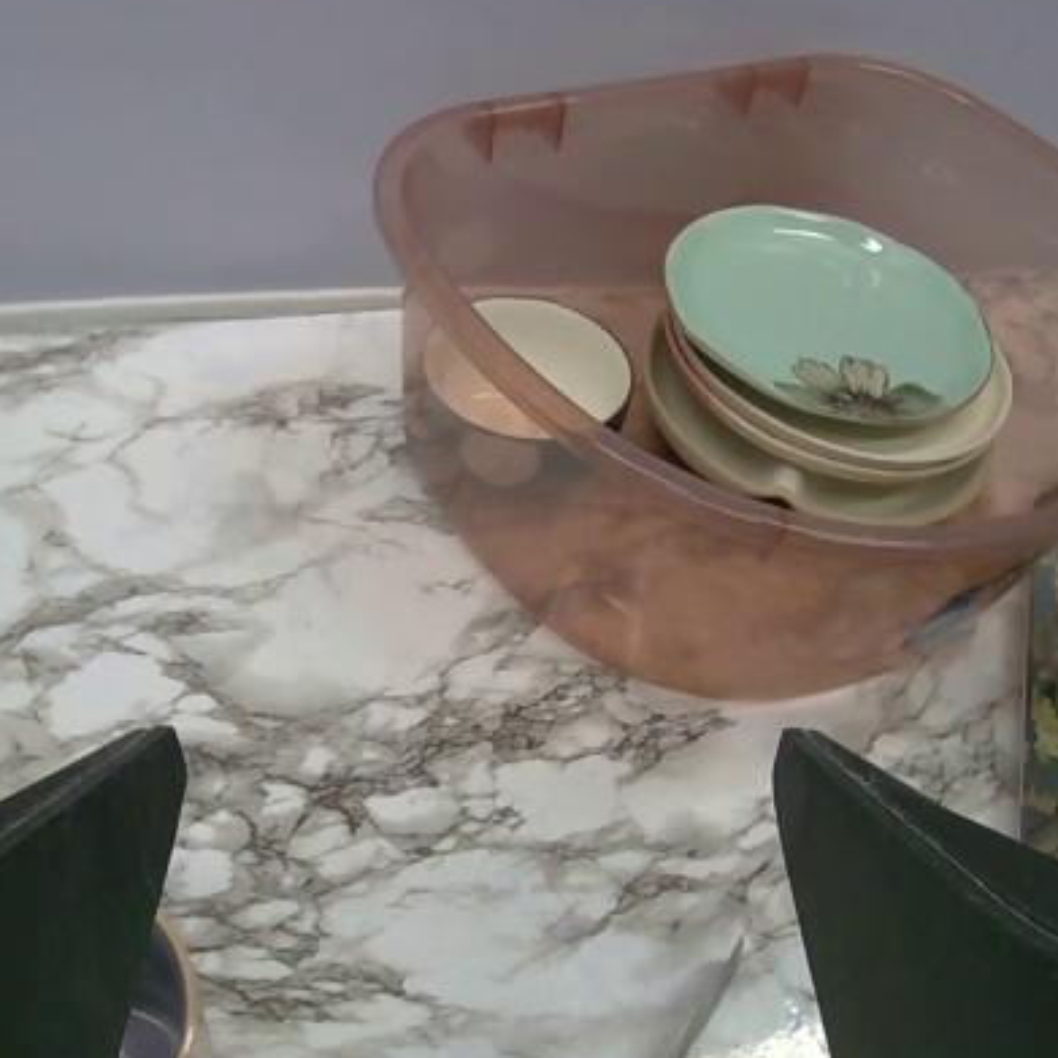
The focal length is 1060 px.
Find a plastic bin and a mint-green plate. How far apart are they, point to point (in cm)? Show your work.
Plastic bin: pixel (710, 591), depth ≈ 44.0 cm
Mint-green plate: pixel (823, 312), depth ≈ 62.4 cm
Gap in the image plane ≈ 19.8 cm
Depth gap = 62.4 - 44.0 = 18.4 cm
Straight-line distance = √(gap in the image plane² + depth gap²) = √(19.8² + 18.4²) = 27.0 cm
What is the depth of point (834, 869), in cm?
12.4
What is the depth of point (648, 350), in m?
0.617
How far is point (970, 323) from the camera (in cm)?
62.0
